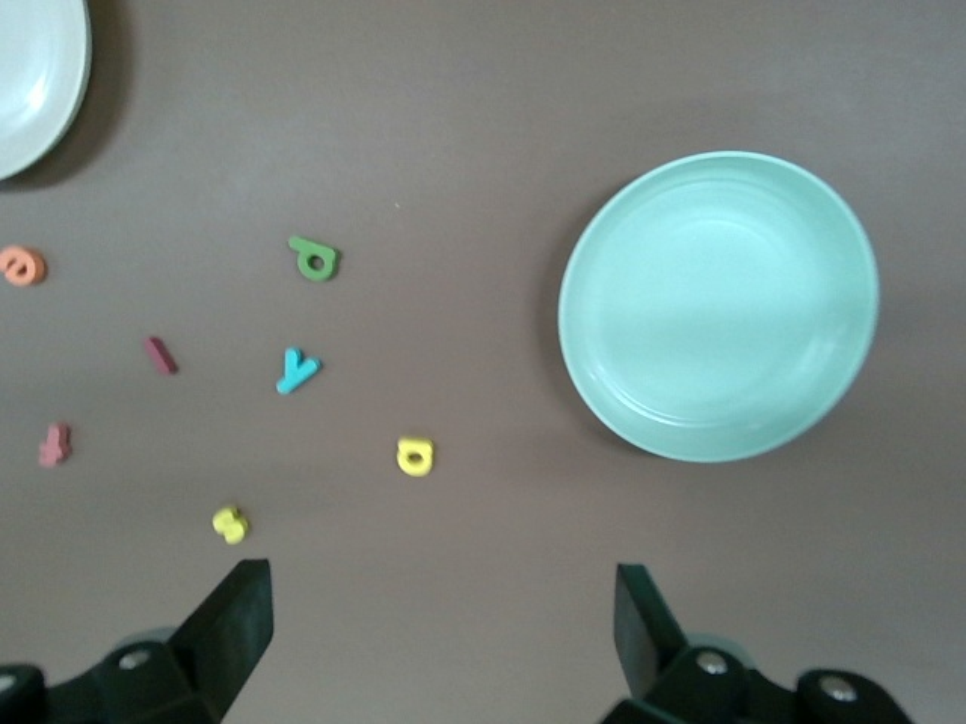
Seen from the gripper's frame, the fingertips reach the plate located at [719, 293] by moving 0.167 m right, 0.080 m up and 0.231 m forward.
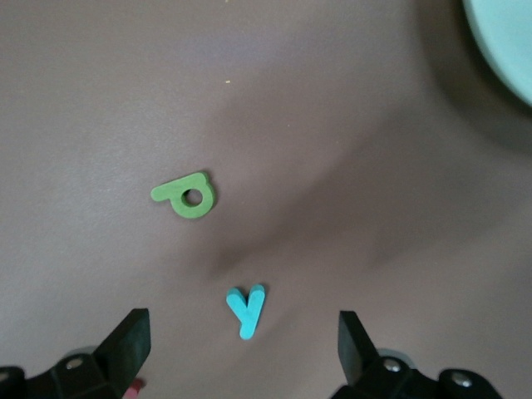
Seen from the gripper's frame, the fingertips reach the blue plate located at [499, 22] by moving 0.131 m right, 0.150 m up and 0.017 m forward.
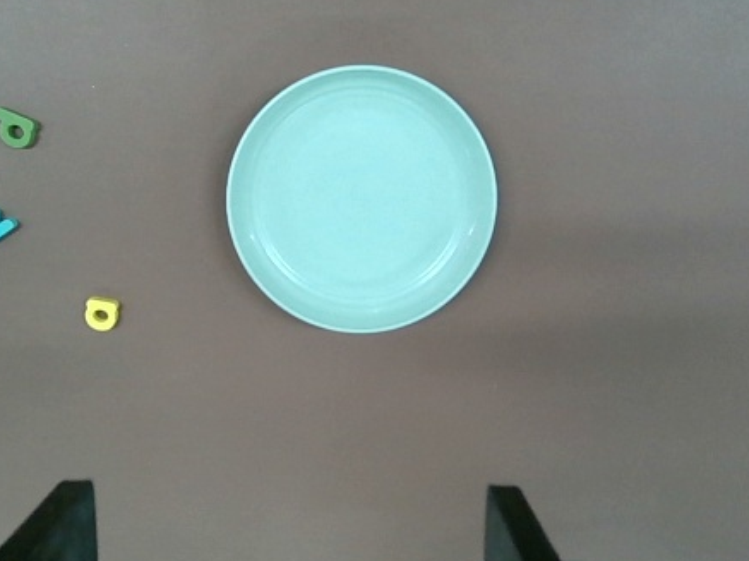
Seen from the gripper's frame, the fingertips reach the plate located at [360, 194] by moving 0.030 m right, 0.068 m up and 0.353 m forward.
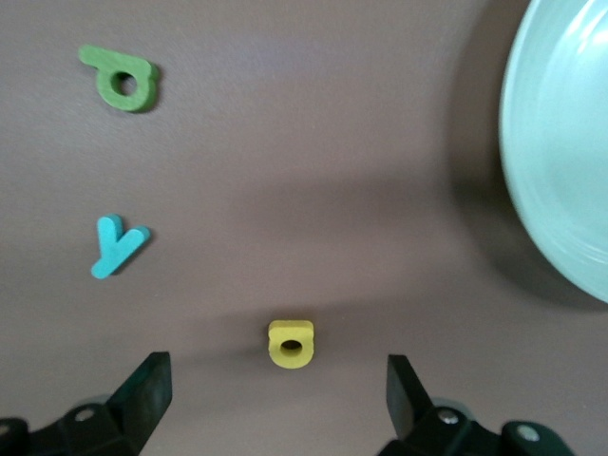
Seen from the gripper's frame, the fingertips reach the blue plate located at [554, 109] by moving 0.127 m right, 0.114 m up and 0.018 m forward.
